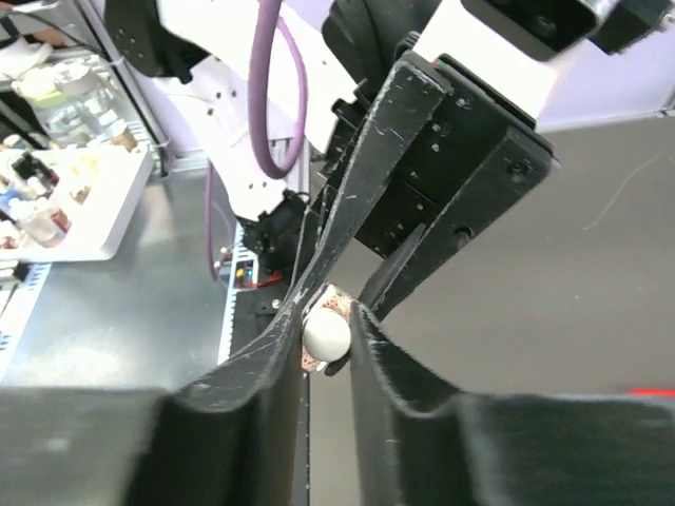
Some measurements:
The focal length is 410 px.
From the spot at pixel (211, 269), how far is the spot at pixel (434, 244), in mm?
My estimate is 558 millimeters.
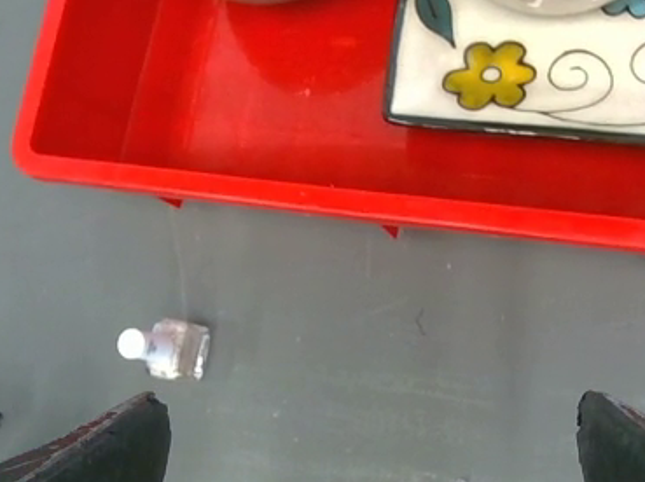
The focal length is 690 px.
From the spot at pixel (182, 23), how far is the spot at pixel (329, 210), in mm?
My estimate is 224 millimeters.
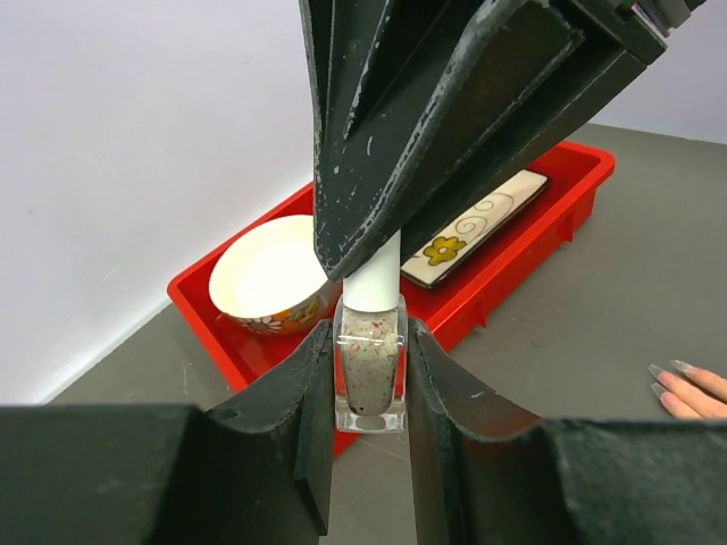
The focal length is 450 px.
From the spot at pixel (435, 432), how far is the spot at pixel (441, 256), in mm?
My estimate is 429 millimeters.
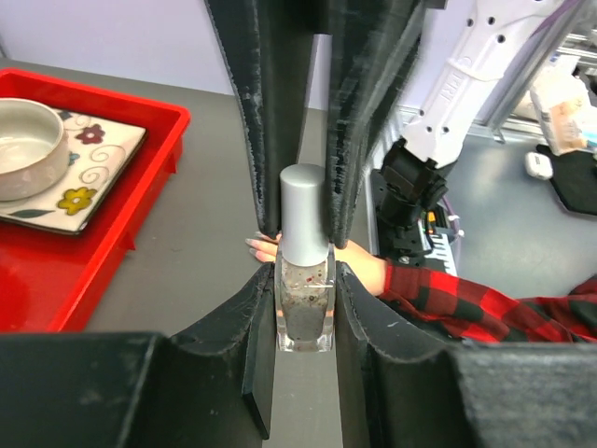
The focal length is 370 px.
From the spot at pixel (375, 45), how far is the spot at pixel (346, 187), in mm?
My estimate is 36 millimeters.
